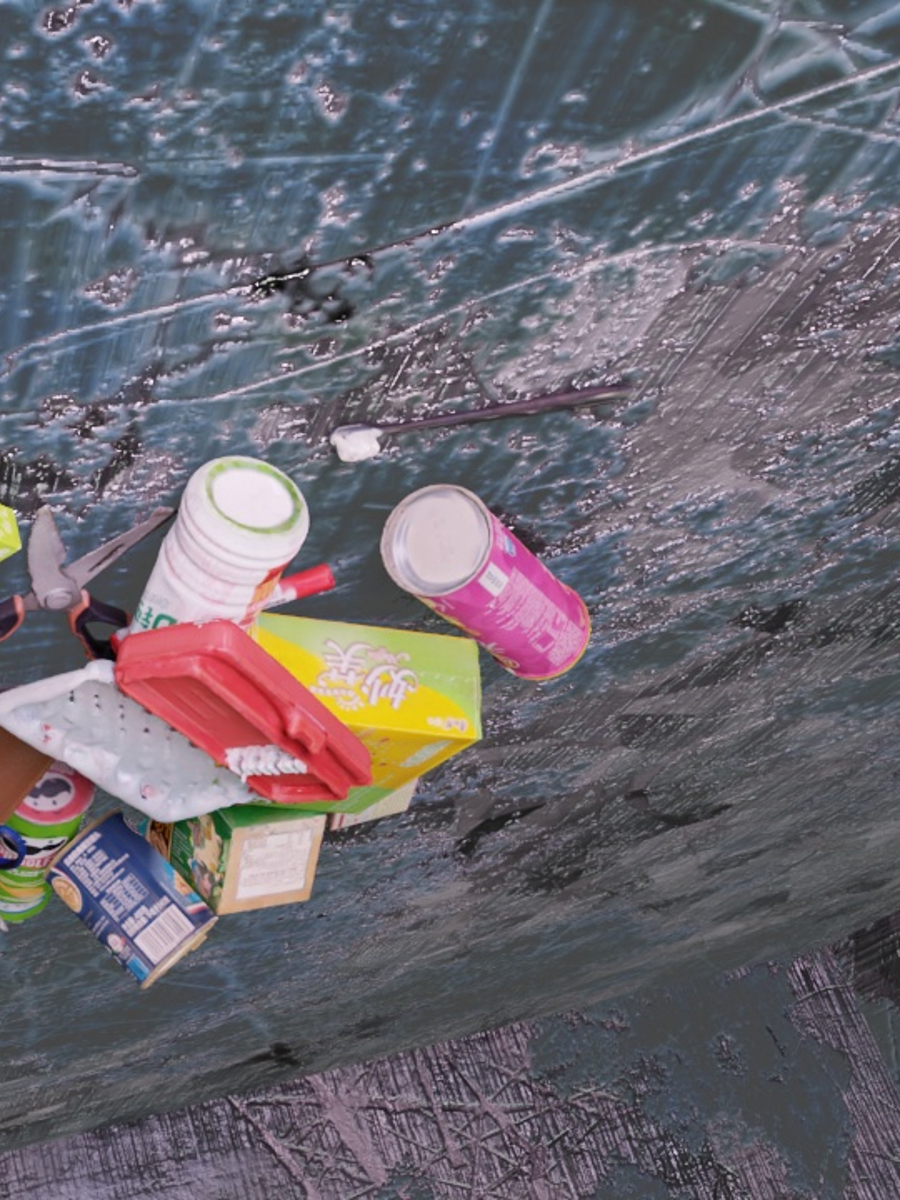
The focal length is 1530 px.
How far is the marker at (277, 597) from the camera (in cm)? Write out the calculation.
Edge pixels: (110, 642), (331, 569)
Real size parallel to the image plane ≈ 14.3 cm
Apparent size = √((331 - 110)² + (642 - 569)²) = 233 px
Distance from the camera = focal length × real size / apparent size = 1530 × 14.3 / 233 = 93.9 cm
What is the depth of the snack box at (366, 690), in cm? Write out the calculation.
Edge pixels: (260, 645), (477, 645)
Real size parallel to the image plane ≈ 14.4 cm
Apparent size = 477 - 260 = 217 px
Distance from the camera = focal length × real size / apparent size = 1530 × 14.4 / 217 = 101.5 cm
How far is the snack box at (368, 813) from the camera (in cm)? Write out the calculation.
Edge pixels: (328, 830), (415, 792)
Real size parallel to the image plane ≈ 8.3 cm
Apparent size = √((415 - 328)² + (830 - 792)²) = 95 px
Distance from the camera = focal length × real size / apparent size = 1530 × 8.3 / 95 = 133.7 cm
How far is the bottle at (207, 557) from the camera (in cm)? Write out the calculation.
Edge pixels: (127, 635), (297, 486)
Real size parallel to the image plane ≈ 12.7 cm
Apparent size = √((297 - 127)² + (635 - 486)²) = 226 px
Distance from the camera = focal length × real size / apparent size = 1530 × 12.7 / 226 = 86.0 cm
